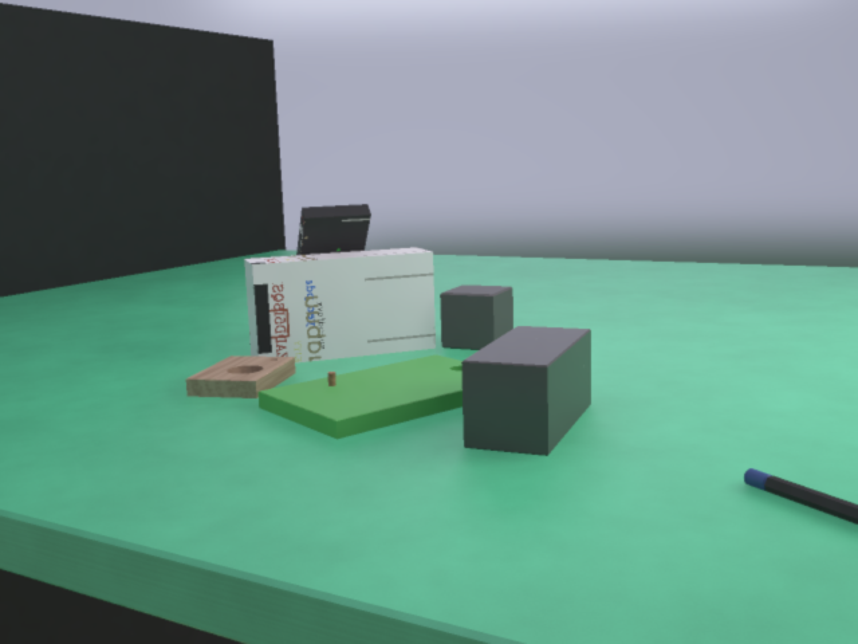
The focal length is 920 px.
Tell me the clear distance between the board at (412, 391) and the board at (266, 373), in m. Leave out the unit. 0.021
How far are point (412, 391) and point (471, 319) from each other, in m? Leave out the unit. 0.165
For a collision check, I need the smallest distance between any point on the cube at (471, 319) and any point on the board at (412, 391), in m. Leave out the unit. 0.065
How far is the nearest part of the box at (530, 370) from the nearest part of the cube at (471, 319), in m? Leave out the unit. 0.140
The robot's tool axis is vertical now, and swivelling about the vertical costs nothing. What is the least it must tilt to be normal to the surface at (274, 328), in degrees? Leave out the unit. 90
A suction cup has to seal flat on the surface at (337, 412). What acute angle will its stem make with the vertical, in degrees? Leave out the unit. 1
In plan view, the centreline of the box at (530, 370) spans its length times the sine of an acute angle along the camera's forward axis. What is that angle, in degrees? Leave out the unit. 68
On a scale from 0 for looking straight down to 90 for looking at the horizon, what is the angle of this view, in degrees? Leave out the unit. 80
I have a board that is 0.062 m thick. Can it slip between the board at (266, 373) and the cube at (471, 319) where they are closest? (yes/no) yes
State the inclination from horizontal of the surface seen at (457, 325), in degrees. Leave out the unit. 90
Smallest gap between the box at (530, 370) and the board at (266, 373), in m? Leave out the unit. 0.162
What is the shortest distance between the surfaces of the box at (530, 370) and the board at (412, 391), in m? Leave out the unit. 0.013
